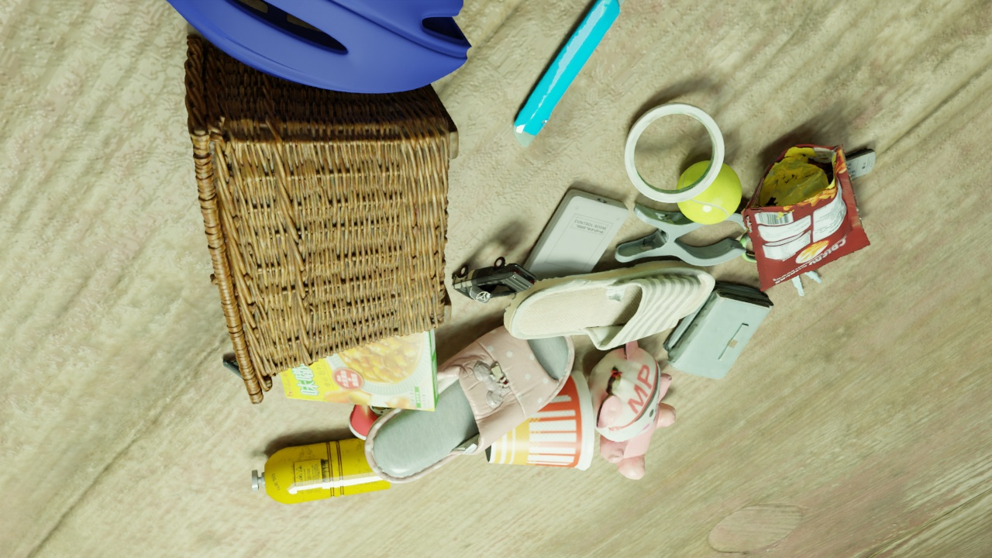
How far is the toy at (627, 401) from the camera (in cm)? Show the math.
Edges: (620, 347), (641, 477)
Real size: about 17.5 cm
Size in pixels = sqrt((641 - 620)^2 + (477 - 347)^2) = 132 px
Focal length: about 710 px
Depth = focal length * real size / size in pixels = 710 * 17.5 / 132 = 94.1 cm
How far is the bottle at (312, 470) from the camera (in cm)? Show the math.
Edges: (251, 488), (372, 469)
Real size: about 15.2 cm
Size in pixels = sqrt((372 - 251)^2 + (488 - 469)^2) = 122 px
Depth = focal length * real size / size in pixels = 710 * 15.2 / 122 = 88.5 cm
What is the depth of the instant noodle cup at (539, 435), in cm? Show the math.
Edges: (488, 462), (584, 376)
Real size: about 16.3 cm
Size in pixels = sqrt((584 - 488)^2 + (462 - 376)^2) = 129 px
Depth = focal length * real size / size in pixels = 710 * 16.3 / 129 = 89.7 cm
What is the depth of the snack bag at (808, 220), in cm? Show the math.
Edges: (802, 145), (802, 294)
Real size: about 16.8 cm
Size in pixels = 294 - 145 = 149 px
Depth = focal length * real size / size in pixels = 710 * 16.8 / 149 = 80.1 cm
